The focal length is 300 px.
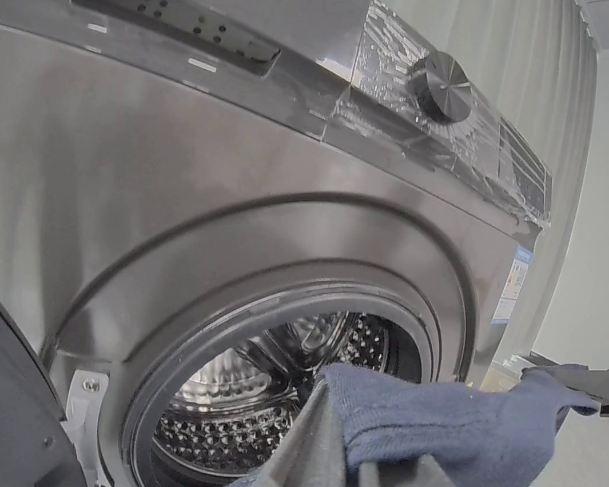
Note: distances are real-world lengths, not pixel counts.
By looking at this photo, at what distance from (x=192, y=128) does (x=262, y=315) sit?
0.409 ft

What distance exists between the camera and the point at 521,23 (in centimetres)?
97.2

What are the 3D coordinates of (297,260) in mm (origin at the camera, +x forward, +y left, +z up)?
(210, 5, -12)

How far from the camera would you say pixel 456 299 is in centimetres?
30.5

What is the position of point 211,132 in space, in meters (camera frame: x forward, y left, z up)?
(0.154, 0.052, 0.059)

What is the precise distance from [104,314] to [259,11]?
0.641ft

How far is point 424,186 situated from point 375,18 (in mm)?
135

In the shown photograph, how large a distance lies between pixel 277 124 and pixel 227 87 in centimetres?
3.5

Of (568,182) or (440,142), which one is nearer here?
(440,142)

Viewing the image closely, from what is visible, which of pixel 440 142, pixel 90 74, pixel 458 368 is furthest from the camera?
pixel 458 368

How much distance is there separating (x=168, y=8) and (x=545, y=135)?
6.115 ft

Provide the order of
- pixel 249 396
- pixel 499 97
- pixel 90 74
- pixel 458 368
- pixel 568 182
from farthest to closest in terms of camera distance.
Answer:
pixel 568 182, pixel 499 97, pixel 249 396, pixel 458 368, pixel 90 74

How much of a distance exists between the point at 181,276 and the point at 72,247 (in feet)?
0.212

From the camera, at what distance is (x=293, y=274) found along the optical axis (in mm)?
211

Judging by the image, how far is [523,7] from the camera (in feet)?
3.139

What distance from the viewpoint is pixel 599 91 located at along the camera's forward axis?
5.220 feet

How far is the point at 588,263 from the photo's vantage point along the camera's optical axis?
5.363ft

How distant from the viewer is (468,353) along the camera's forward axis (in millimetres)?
339

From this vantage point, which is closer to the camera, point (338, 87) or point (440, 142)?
point (338, 87)

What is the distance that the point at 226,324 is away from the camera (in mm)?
192

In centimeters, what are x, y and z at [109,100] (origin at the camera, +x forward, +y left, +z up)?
(12.8, 10.1, 7.0)

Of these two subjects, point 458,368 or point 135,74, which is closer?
point 135,74

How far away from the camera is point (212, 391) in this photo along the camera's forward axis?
0.525 m
